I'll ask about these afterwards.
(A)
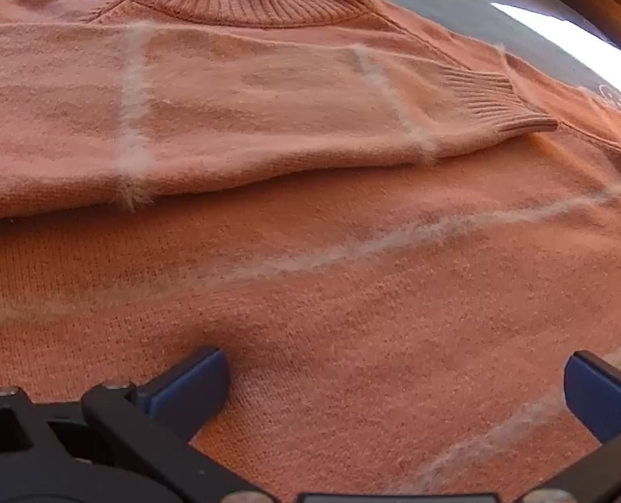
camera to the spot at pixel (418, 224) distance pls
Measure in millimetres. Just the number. 215
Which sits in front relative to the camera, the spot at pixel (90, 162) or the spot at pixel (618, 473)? spot at pixel (618, 473)
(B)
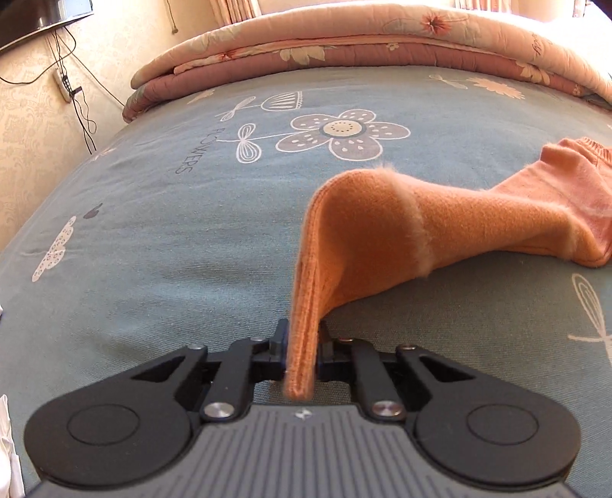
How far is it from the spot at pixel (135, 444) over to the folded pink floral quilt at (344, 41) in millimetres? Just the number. 882
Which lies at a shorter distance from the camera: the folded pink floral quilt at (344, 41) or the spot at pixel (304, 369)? spot at pixel (304, 369)
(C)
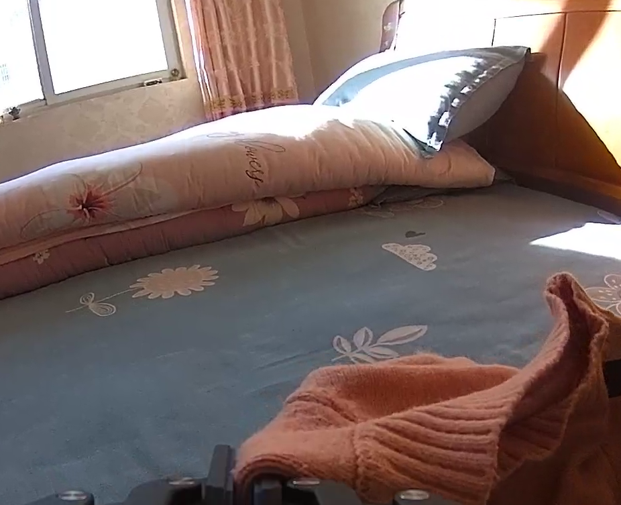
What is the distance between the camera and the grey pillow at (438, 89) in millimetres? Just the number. 1119
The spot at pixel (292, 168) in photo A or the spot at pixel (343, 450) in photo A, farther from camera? spot at pixel (292, 168) in photo A
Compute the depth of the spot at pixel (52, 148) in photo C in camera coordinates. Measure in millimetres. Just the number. 2208
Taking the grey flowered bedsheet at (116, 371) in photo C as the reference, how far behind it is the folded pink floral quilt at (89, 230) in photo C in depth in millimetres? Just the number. 350
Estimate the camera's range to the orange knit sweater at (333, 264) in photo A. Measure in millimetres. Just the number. 189
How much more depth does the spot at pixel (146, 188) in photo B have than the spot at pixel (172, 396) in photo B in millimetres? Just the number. 291
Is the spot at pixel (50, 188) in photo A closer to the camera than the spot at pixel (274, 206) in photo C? Yes
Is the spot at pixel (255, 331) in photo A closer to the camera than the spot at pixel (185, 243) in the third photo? Yes
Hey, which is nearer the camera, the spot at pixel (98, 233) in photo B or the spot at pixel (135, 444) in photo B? spot at pixel (135, 444) in photo B
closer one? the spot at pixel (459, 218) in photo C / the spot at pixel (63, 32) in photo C spot at pixel (459, 218) in photo C
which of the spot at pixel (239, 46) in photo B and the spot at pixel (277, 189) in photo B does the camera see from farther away spot at pixel (239, 46) in photo B
